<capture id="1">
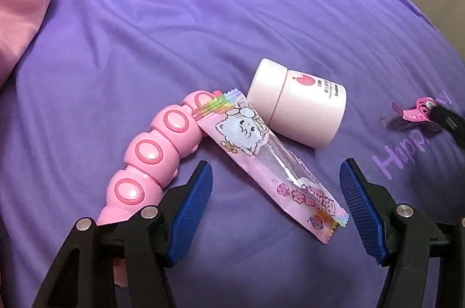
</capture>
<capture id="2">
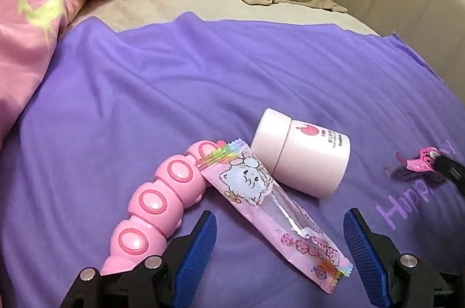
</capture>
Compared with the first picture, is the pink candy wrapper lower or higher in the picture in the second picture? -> lower
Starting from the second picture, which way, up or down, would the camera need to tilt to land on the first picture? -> down
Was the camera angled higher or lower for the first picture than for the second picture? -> lower
